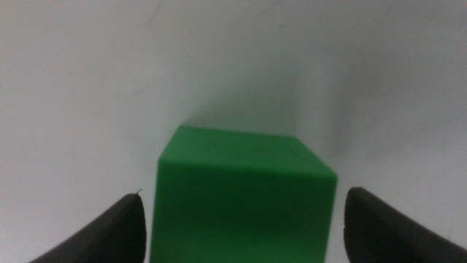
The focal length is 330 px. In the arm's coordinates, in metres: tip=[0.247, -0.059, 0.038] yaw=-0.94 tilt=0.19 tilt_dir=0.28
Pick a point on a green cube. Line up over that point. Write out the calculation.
Green cube: at (244, 197)
Going straight down, the gripper lands at: (247, 212)
Gap right in the picture ≈ -0.002 m
Gap up in the picture ≈ 0.013 m
Picture right, in the arm's axes = (cos(yaw), sin(yaw)) = (cos(-0.94), sin(-0.94)) = (0.590, -0.808)
Picture up, in the arm's axes = (-sin(yaw), cos(yaw)) = (0.808, 0.590)
Move = gap right × picture right + gap up × picture up = -0.002 × (0.590, -0.808) + 0.013 × (0.808, 0.590) = (0.009, 0.009) m
Target = tip + move = (0.247, -0.059) + (0.009, 0.009) = (0.256, -0.050) m
Length of the move = √(0.009² + 0.009²) = 0.013 m
Lined up before moving (within 0.02 m)? 0.013 < 0.02, so yes
